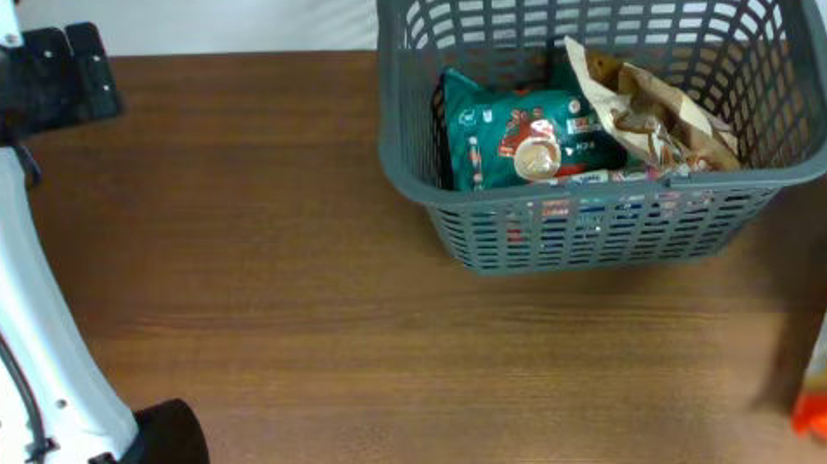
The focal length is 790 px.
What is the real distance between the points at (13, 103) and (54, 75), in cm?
13.1
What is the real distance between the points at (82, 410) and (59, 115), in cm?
24.6
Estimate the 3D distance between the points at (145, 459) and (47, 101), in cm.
28.2
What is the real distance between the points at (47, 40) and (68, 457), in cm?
30.0
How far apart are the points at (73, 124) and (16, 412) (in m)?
0.239
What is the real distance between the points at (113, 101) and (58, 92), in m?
0.039
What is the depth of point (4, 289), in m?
0.410
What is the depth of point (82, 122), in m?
0.568
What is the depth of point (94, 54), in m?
0.579
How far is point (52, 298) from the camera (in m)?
0.442
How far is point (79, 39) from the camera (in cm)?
57.9
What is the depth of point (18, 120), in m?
0.503
